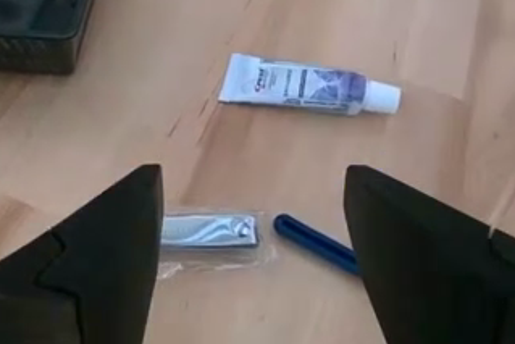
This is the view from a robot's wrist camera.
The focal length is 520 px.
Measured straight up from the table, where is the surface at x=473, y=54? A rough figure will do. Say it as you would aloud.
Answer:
Zero inches
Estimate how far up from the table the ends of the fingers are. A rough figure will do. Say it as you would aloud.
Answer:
Six inches
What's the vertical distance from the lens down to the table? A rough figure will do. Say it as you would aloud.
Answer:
Ten inches
